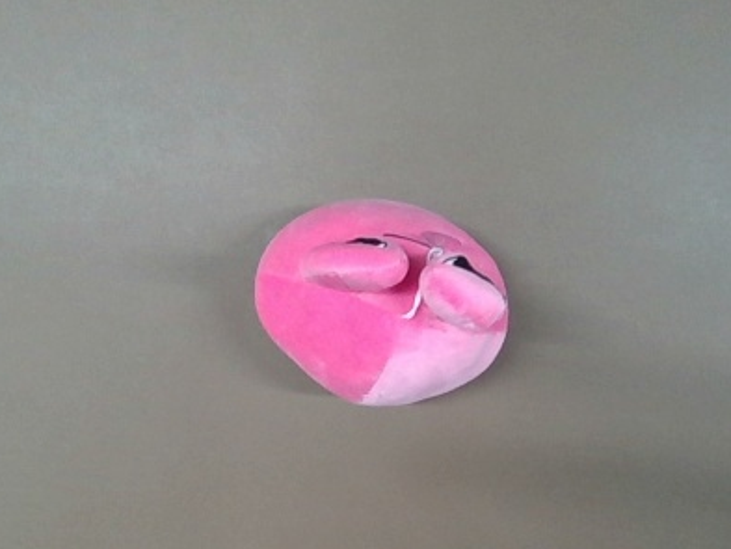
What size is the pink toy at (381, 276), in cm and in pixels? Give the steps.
Real size ≈ 14.3 cm
Edge pixels: (381, 201), (381, 404)
Size in pixels = 404 − 201 = 203 px
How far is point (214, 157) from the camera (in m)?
0.59
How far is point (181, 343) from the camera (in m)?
0.62
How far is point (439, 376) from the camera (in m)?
0.50
